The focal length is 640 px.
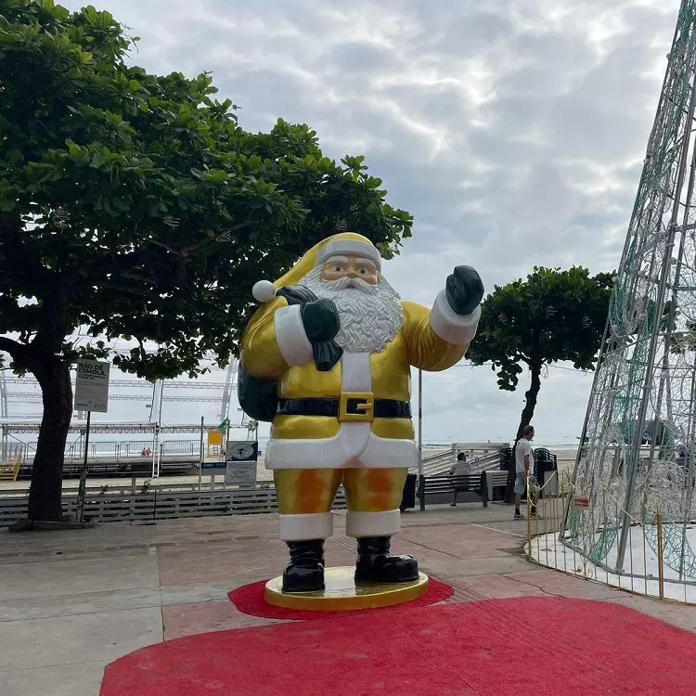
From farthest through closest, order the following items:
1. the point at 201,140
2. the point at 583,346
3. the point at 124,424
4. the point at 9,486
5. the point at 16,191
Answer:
the point at 124,424
the point at 9,486
the point at 583,346
the point at 201,140
the point at 16,191

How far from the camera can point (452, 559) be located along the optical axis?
7.12 meters

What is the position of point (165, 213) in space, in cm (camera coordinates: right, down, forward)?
(-216, -159, 762)

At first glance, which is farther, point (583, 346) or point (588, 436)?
point (583, 346)

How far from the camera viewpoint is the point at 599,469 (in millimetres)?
7312

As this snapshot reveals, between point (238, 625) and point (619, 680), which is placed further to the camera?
point (238, 625)

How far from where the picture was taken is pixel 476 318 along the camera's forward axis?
5035 millimetres

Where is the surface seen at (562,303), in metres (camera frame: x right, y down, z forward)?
(5.03, -1.03, 15.05)

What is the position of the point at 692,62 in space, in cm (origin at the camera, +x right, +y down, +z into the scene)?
(369, -305, 688)

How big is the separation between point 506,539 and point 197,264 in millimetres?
5930

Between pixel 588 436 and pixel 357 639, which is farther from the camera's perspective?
pixel 588 436

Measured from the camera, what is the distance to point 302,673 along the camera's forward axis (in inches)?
138

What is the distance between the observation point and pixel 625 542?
6.04 metres

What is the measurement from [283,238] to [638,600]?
635cm

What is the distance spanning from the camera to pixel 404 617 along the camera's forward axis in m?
4.46

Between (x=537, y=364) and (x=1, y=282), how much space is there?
11.6m

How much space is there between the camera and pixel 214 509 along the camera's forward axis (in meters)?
12.7

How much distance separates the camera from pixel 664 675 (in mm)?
3371

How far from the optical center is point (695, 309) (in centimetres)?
647

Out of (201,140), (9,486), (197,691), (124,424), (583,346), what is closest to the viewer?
(197,691)

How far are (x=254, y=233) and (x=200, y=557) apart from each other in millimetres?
4078

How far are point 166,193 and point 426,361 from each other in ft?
13.4

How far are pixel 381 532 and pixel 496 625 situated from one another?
3.95 feet
